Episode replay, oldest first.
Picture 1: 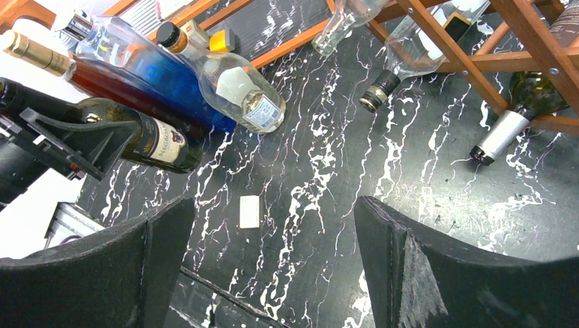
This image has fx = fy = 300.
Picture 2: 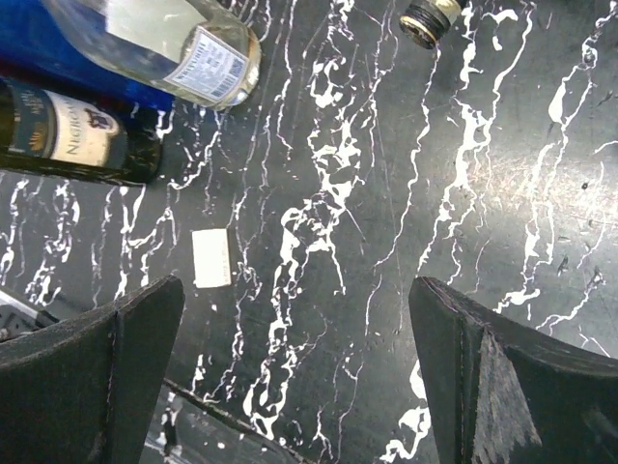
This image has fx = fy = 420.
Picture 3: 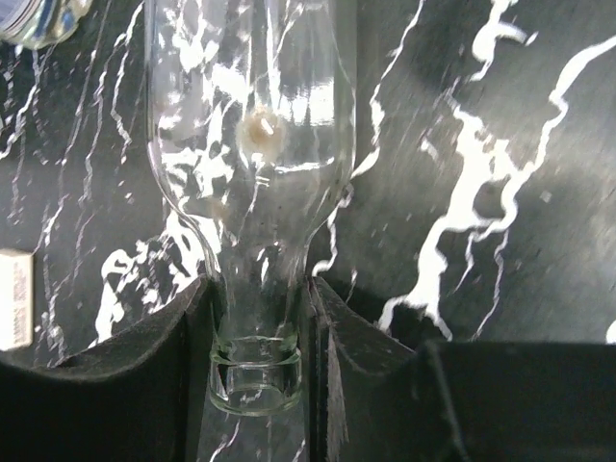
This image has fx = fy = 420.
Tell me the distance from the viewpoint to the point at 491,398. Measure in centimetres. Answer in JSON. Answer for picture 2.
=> {"estimate_cm": 8.2}
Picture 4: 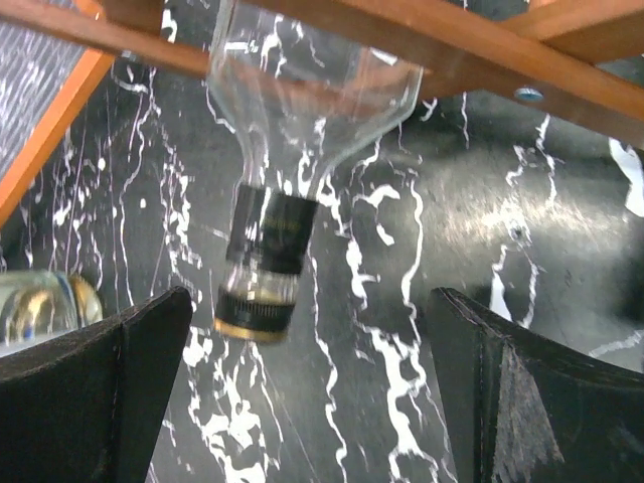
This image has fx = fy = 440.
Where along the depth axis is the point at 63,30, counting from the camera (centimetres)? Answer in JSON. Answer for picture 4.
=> {"estimate_cm": 16.3}
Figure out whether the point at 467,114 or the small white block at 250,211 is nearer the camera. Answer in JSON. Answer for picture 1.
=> {"estimate": "point at 467,114"}
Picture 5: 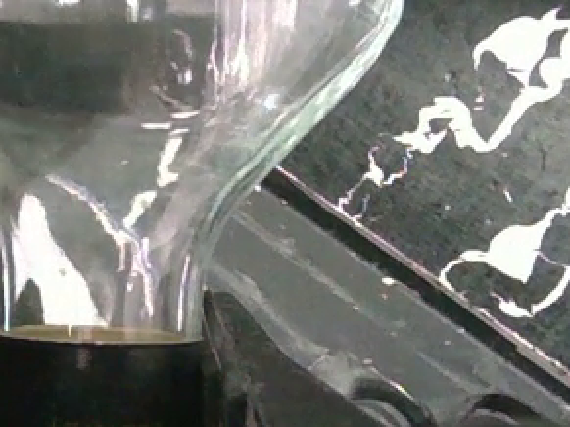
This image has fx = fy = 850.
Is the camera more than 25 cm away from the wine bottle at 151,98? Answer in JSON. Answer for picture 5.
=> {"estimate": false}
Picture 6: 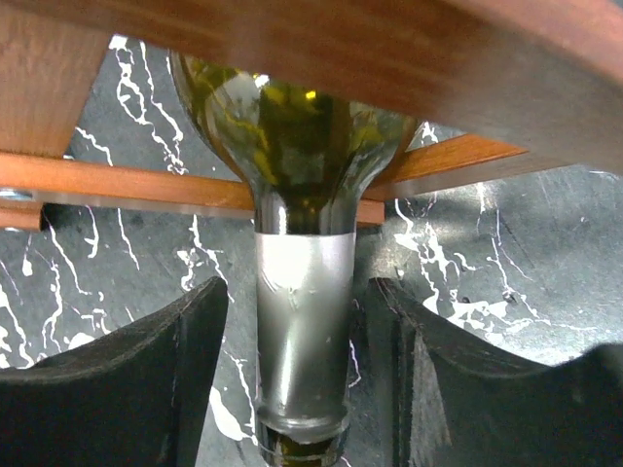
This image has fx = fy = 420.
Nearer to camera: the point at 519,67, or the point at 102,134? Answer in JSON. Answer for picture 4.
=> {"estimate": "point at 519,67"}
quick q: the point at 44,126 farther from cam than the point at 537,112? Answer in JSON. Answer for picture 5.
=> {"estimate": false}
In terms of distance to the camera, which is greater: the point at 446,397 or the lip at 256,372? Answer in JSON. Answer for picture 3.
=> {"estimate": "lip at 256,372"}
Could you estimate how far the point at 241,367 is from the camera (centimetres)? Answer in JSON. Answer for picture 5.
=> {"estimate_cm": 10.1}
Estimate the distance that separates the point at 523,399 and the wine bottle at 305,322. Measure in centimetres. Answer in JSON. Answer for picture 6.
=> {"estimate_cm": 6.9}
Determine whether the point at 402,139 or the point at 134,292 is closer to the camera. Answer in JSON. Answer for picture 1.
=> {"estimate": "point at 134,292"}
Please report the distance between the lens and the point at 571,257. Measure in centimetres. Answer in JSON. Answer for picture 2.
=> {"estimate_cm": 28.6}
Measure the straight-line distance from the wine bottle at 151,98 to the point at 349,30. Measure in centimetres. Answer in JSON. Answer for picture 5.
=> {"estimate_cm": 2.7}
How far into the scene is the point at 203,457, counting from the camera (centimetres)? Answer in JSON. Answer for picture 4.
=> {"estimate_cm": 26.7}
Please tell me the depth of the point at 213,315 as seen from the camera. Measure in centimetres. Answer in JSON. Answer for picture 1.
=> {"estimate_cm": 52.0}
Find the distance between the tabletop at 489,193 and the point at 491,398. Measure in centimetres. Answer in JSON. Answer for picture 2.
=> {"estimate_cm": 25.6}
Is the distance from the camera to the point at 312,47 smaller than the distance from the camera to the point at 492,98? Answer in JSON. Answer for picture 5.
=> {"estimate": true}
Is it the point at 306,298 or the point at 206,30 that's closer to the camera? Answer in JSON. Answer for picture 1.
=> {"estimate": "point at 306,298"}
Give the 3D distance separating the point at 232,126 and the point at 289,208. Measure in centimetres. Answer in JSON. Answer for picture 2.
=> {"estimate_cm": 10.4}
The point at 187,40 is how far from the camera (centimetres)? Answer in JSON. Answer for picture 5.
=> {"estimate_cm": 10.1}
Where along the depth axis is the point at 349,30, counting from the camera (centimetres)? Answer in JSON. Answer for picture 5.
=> {"estimate_cm": 10.9}
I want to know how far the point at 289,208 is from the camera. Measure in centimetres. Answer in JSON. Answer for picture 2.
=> {"estimate_cm": 38.4}
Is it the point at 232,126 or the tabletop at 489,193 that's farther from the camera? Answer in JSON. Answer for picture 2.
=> {"estimate": "point at 232,126"}
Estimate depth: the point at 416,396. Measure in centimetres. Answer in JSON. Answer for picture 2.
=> {"estimate_cm": 33.2}
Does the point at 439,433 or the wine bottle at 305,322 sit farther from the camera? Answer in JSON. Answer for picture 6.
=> {"estimate": "wine bottle at 305,322"}
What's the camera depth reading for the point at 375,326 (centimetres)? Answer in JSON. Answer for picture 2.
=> {"estimate_cm": 34.7}
